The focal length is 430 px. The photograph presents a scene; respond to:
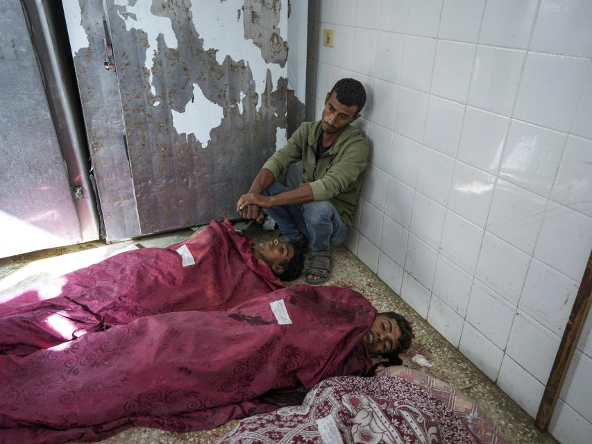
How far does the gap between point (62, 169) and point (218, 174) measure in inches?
33.9

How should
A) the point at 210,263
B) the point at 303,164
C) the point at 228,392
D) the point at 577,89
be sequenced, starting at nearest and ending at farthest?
the point at 577,89 → the point at 228,392 → the point at 210,263 → the point at 303,164

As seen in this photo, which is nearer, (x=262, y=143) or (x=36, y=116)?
(x=36, y=116)

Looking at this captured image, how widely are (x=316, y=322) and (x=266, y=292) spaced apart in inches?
18.2

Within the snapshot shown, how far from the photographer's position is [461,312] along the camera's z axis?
193 centimetres

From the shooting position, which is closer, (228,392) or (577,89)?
(577,89)

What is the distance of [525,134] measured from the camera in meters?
1.49

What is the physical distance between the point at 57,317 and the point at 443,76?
1843 millimetres

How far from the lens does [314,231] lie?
240 cm

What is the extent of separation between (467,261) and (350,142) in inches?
33.2

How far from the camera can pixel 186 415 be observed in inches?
60.2

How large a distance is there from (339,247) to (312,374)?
1261 mm

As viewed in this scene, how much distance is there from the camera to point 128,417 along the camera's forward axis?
1.47 metres

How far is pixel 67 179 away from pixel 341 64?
1665mm

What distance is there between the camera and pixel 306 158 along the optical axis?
8.29ft

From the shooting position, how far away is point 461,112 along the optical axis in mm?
1722

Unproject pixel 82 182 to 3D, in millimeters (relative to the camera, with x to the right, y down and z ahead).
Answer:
(-1230, -226, 2474)

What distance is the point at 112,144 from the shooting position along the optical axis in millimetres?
2392

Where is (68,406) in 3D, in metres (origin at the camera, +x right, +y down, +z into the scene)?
(-0.73, 0.59, 1.38)

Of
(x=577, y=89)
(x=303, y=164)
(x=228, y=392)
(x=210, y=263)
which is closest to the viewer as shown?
(x=577, y=89)

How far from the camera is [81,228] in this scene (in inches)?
102

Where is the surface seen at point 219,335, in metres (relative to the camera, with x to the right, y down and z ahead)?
(-0.28, 0.42, 1.58)
